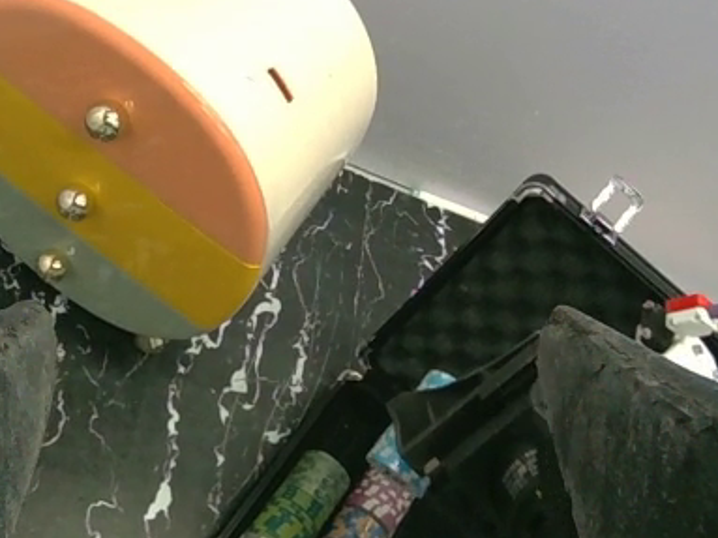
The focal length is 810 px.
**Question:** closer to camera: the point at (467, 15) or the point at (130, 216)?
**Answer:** the point at (130, 216)

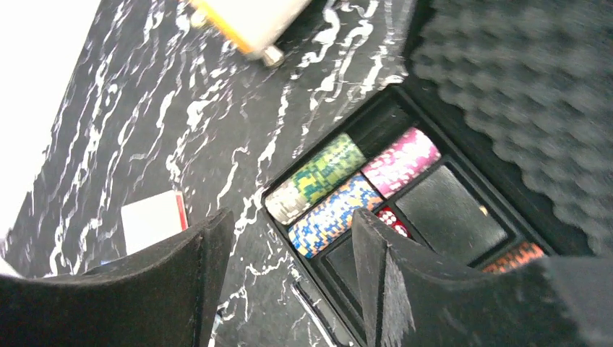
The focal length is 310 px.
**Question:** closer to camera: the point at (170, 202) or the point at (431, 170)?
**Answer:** the point at (431, 170)

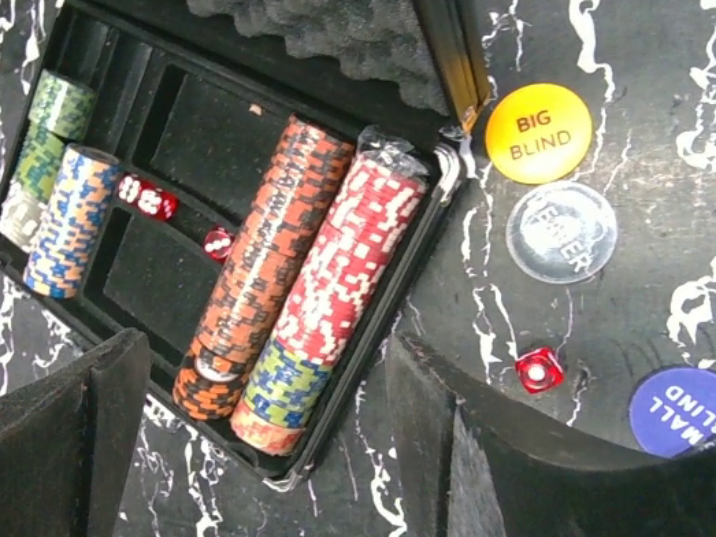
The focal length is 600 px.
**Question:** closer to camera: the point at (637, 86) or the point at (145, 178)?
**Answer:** the point at (637, 86)

